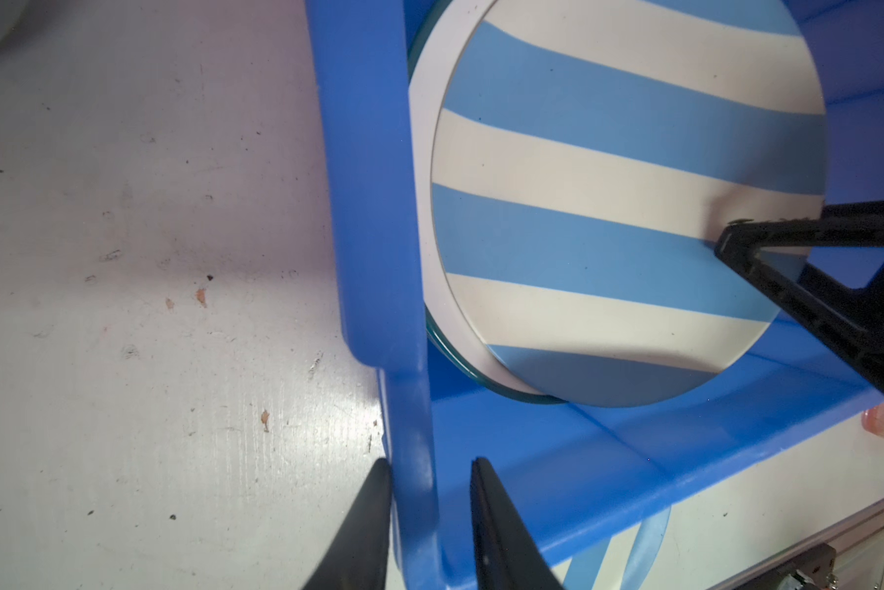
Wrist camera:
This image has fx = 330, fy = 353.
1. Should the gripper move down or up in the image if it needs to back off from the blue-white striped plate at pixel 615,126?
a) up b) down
b
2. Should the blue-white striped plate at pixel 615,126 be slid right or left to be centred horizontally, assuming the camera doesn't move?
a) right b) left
b
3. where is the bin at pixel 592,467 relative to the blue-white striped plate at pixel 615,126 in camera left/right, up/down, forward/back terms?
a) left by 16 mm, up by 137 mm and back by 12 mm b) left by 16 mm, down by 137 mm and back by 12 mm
b
